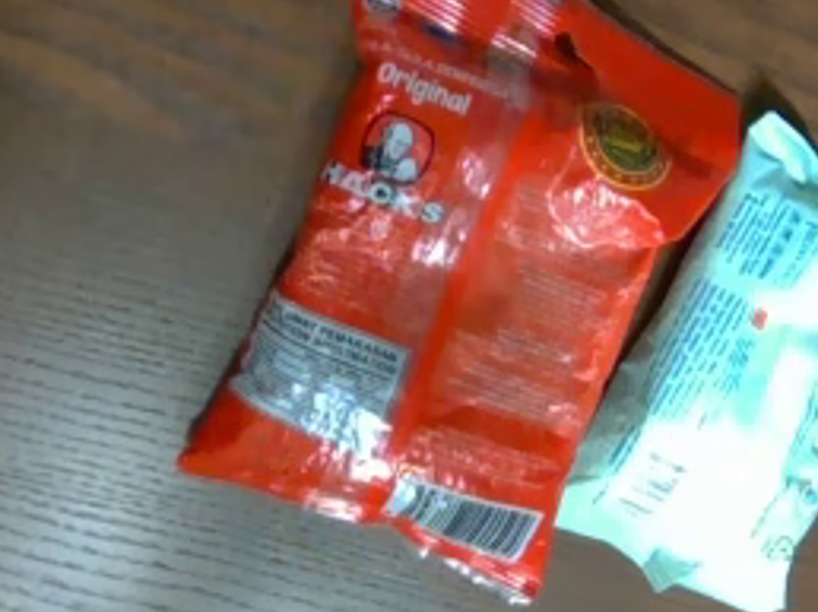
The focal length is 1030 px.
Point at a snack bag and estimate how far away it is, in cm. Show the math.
Pixel: (534, 144)
Opposite edges: (317, 187), (633, 309)
Apparent span = √((633 - 317)² + (309 - 187)²) = 339 px
Actual span ≈ 8.9 cm
Distance = focal length · actual span / apparent span = 1030 · 8.9 / 339 = 27.0 cm
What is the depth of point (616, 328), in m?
0.27
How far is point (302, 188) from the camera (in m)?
0.29
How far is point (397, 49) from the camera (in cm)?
25.4
